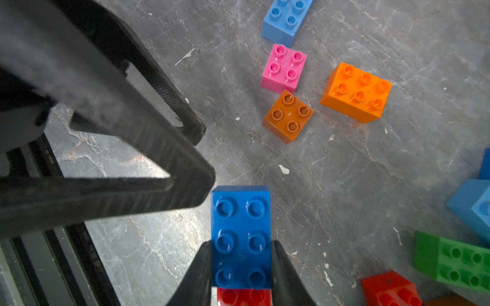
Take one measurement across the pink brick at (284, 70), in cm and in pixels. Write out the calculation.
Actual size ≈ 3.0 cm
Edge pixels: (266, 64), (299, 76)
Size in the image = √((299 − 266)² + (76 − 64)²) = 35 px
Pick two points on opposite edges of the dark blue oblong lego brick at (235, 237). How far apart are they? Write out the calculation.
Actual size ≈ 3.1 cm
Edge pixels: (211, 237), (270, 237)
Size in the image = 270 − 211 = 59 px
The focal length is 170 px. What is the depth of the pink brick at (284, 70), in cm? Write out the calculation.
Depth = focal length × actual size ÷ size in the image = 170 × 3.0 ÷ 35 = 14.6 cm
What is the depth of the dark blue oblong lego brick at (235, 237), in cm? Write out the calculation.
Depth = focal length × actual size ÷ size in the image = 170 × 3.1 ÷ 59 = 8.9 cm
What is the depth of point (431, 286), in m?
0.152
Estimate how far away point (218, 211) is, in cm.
9.3
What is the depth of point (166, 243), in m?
0.159
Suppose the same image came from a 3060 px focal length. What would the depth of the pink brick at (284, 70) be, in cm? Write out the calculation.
Depth = focal length × actual size ÷ size in the image = 3060 × 3.0 ÷ 35 = 262.3 cm
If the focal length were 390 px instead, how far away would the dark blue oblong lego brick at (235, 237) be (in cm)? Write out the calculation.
Depth = focal length × actual size ÷ size in the image = 390 × 3.1 ÷ 59 = 20.5 cm
